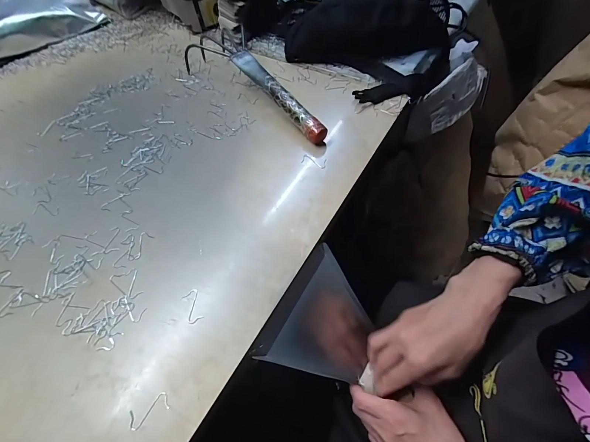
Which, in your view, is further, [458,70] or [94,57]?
[94,57]

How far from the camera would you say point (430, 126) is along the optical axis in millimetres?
553

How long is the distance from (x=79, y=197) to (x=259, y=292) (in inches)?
11.27

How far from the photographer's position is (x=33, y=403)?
0.26 metres

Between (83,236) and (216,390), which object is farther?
(83,236)

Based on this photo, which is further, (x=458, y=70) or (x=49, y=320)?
(x=458, y=70)

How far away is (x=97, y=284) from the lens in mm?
322

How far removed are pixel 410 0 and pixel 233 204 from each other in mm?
433

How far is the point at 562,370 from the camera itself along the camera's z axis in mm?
235

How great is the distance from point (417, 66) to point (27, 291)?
62.7 cm

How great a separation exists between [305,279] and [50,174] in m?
0.39

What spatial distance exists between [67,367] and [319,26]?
0.57 meters

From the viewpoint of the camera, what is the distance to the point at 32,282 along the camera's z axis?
1.073 feet

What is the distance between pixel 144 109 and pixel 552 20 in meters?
1.68

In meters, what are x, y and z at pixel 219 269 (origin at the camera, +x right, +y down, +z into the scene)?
(-0.086, 0.055, 0.329)

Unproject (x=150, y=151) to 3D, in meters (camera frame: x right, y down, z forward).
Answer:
(-0.213, -0.103, 0.432)

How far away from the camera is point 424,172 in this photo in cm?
66.2

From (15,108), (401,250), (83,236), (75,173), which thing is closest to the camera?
(83,236)

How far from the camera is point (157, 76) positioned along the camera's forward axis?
53.2cm

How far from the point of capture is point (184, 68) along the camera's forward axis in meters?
0.54

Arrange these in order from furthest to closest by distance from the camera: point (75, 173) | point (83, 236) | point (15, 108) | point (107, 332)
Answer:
point (15, 108), point (75, 173), point (83, 236), point (107, 332)

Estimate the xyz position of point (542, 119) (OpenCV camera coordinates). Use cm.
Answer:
(64.6, -26.4, 78.1)

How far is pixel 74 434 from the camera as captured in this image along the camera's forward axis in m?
0.25
